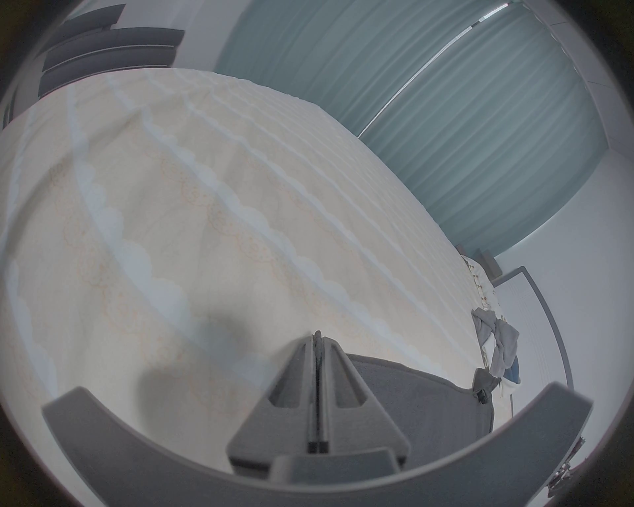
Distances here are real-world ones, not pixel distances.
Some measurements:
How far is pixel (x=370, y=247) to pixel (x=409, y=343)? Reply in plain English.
Pixel (x=409, y=343) lies at a distance from pixel (x=370, y=247) of about 12.0 cm.

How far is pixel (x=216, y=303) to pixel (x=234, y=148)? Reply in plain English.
Pixel (x=234, y=148) lies at a distance from pixel (x=216, y=303) of about 16.1 cm.

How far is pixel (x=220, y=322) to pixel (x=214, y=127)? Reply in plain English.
Pixel (x=214, y=127) lies at a distance from pixel (x=220, y=322) of about 20.9 cm.

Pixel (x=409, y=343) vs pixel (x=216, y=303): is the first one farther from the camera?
Yes

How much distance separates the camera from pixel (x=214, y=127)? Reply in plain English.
Looking through the camera, pixel (x=214, y=127) is about 15.2 cm away.

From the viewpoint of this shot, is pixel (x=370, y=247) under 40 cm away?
Yes

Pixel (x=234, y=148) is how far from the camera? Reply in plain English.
Seen from the camera, pixel (x=234, y=148) lies at a depth of 15.3 cm.

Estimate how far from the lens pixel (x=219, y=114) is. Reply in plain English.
Pixel (x=219, y=114) lies at roughly 17.6 cm from the camera.

